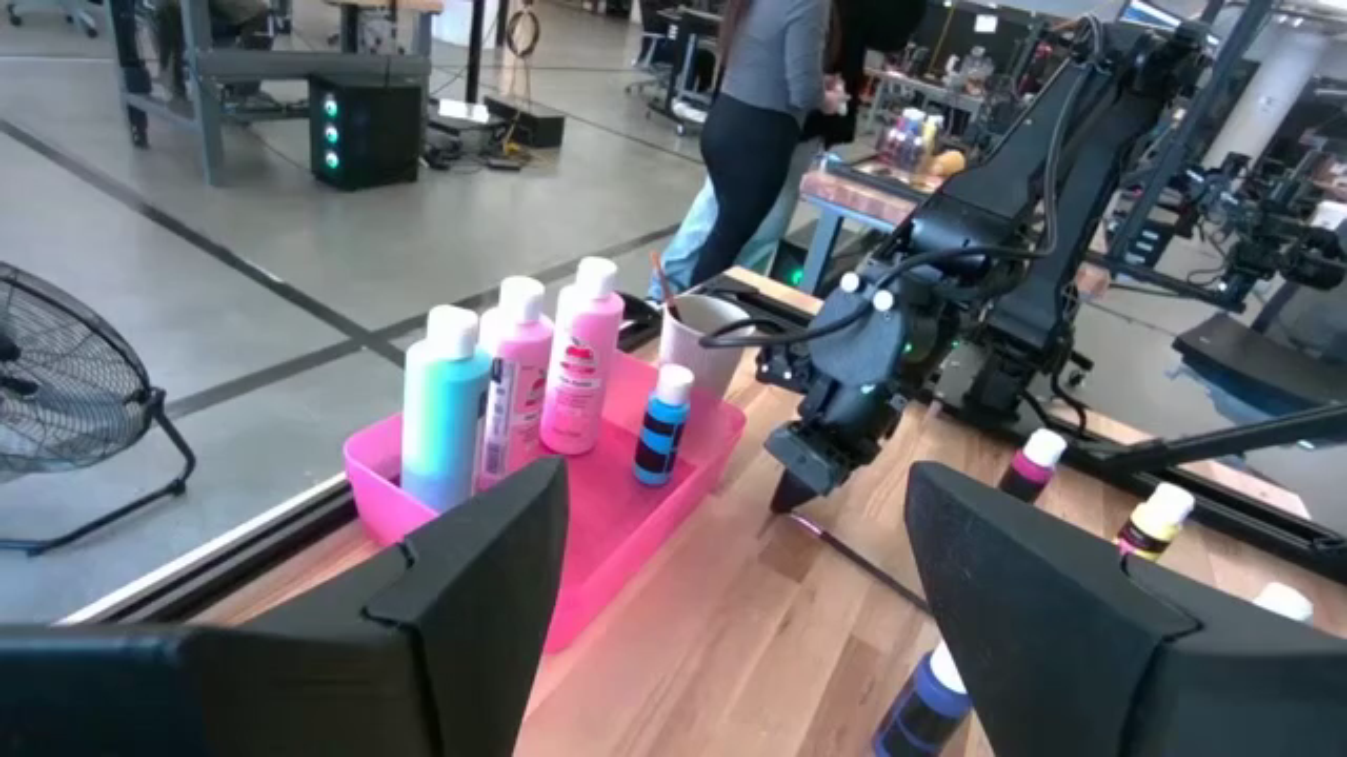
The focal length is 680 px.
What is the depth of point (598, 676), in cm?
40.2
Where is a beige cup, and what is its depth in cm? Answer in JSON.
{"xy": [704, 312], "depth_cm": 62.8}
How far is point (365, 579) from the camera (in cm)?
6.8
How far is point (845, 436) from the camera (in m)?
0.493
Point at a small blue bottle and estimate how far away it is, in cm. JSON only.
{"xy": [670, 398], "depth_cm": 52.0}
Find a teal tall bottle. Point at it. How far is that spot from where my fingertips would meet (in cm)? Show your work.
Where the fingertips would meet: at (741, 503), depth ≈ 11.0 cm
Teal tall bottle: at (447, 379), depth ≈ 38.9 cm
Forward = object depth - fingertip depth = 38.9 - 11.0 = 27.9 cm
Right of the fingertips ≈ -14.2 cm
Down from the fingertips ≈ -2.2 cm
Total distance = √(forward² + right² + down²) = √(27.9² + (-14.2)² + (-2.2)²) = 31.4 cm
